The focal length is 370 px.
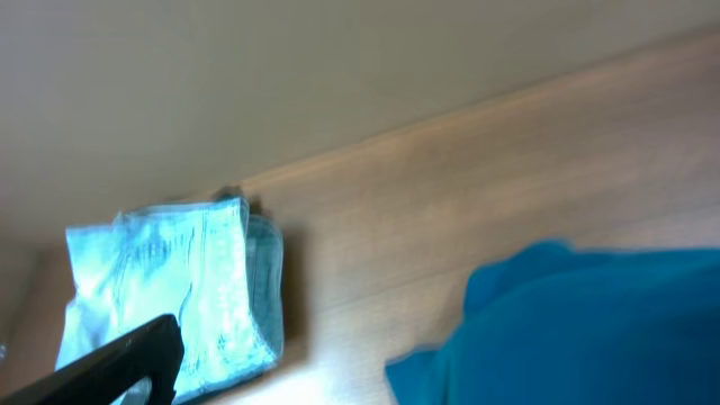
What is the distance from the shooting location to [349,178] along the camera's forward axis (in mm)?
532

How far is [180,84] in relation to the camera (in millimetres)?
413

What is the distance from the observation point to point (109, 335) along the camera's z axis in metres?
0.451

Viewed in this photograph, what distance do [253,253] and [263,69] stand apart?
0.748 ft

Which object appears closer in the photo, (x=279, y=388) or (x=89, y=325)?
(x=279, y=388)

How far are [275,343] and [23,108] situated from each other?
1.266 ft

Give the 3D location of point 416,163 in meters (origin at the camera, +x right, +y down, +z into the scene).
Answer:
(0.079, -0.056, 0.509)

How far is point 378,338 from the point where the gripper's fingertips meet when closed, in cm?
33.9

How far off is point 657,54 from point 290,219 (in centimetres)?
54.5

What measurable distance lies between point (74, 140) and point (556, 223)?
59.6 centimetres

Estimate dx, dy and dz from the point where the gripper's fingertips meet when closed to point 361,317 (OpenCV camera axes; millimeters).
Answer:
(3, 101, 334)

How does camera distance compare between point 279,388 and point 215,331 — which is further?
point 279,388

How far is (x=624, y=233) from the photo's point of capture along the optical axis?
15.31 inches

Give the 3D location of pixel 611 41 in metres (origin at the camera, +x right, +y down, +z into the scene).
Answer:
(0.326, -0.211, 0.468)

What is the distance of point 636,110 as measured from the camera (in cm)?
45.2

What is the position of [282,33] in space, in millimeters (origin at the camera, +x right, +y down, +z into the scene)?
(-81, -178, 379)

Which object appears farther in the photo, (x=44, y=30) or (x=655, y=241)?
(x=655, y=241)

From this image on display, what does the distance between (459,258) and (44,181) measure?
580 mm

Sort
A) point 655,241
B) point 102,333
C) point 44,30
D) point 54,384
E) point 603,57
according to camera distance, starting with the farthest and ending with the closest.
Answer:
1. point 603,57
2. point 102,333
3. point 655,241
4. point 44,30
5. point 54,384

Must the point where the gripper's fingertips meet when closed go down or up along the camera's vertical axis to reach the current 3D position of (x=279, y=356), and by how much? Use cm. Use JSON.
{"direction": "down", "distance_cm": 13.2}

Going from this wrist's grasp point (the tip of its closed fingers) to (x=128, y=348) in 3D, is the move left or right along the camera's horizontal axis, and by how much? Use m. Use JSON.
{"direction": "left", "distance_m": 0.046}

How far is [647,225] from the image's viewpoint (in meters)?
0.386

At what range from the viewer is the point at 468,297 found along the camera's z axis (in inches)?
15.54

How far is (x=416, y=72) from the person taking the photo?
45.9 cm

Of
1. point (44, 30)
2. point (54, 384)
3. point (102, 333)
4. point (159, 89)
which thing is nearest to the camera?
point (54, 384)

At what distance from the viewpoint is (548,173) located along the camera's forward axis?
17.56 inches

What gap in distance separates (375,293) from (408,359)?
0.278ft
